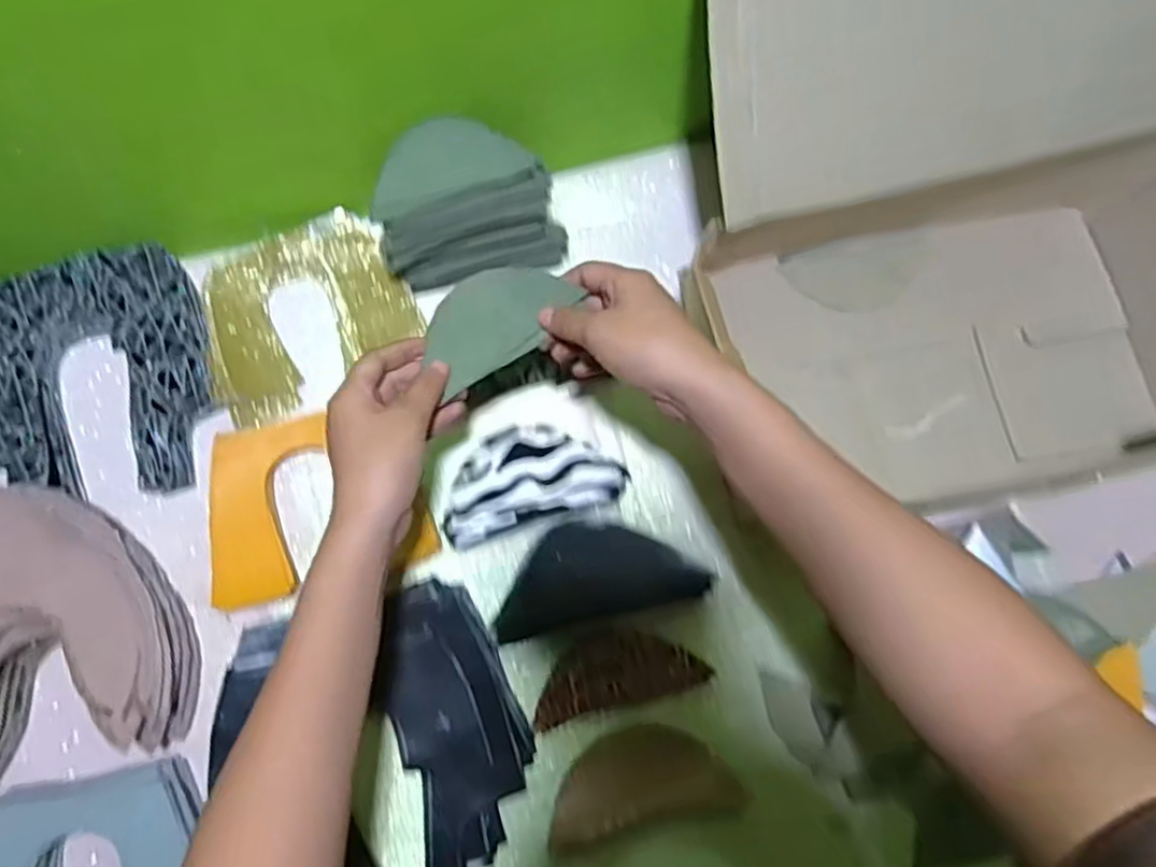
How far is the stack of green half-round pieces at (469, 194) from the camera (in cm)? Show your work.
Edges: (370, 206), (551, 206)
Real size ≈ 13.4 cm
Size in pixels = 551 - 370 = 181 px
Focal length ≈ 770 px
Depth = focal length · real size / size in pixels = 770 · 13.4 / 181 = 57.0 cm
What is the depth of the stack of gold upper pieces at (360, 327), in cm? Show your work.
Edges: (219, 396), (414, 298)
Real size ≈ 17.1 cm
Size in pixels = √((414 - 219)² + (396 - 298)²) = 218 px
Depth = focal length · real size / size in pixels = 770 · 17.1 / 218 = 60.4 cm
